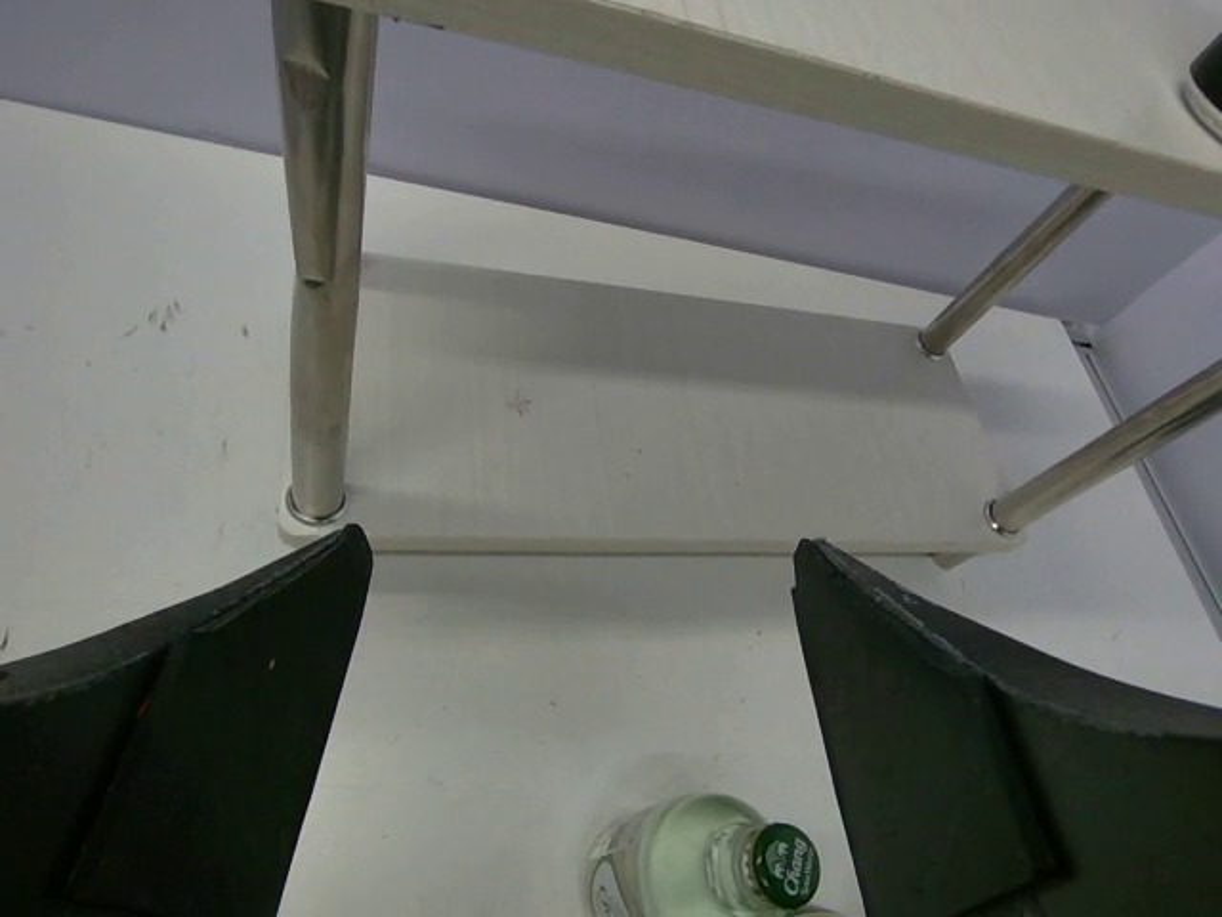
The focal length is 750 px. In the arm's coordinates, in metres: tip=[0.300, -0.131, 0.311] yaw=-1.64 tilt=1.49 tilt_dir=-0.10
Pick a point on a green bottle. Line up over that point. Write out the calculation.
Green bottle: at (694, 854)
Where the gripper would land: (401, 804)
Error right in the image ~ 0.099 m
Error up in the image ~ -0.032 m
Image right, in the arm's axes = (cos(yaw), sin(yaw)) = (cos(-1.64), sin(-1.64)) = (-0.069, -0.998)
Image up, in the arm's axes = (-sin(yaw), cos(yaw)) = (0.998, -0.069)
Move = error right * image right + error up * image up = 0.099 * (-0.069, -0.998) + (-0.032) * (0.998, -0.069) = (-0.039, -0.097) m
Target = tip + move = (0.300, -0.131) + (-0.039, -0.097) = (0.261, -0.228) m
Distance to move = sqrt((-0.039)**2 + (-0.097)**2) = 0.105 m
Lined up already (within 0.02 m)? 0.105 >= 0.02, so no
